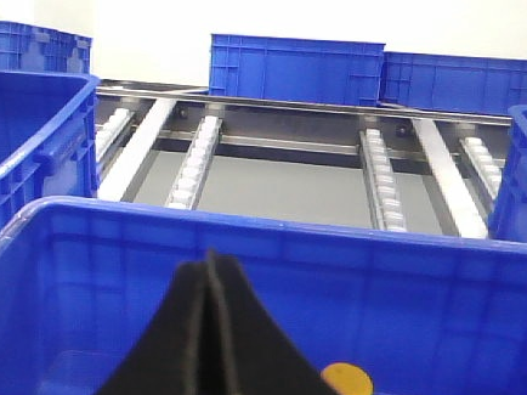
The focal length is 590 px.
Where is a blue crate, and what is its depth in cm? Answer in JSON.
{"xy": [298, 69], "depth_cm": 141.9}
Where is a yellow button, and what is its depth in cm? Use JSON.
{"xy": [349, 379], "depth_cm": 43.3}
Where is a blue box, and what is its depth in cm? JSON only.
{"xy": [468, 331], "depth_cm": 47.5}
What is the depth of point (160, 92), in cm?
114.9
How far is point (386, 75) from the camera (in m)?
1.63
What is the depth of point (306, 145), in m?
1.10
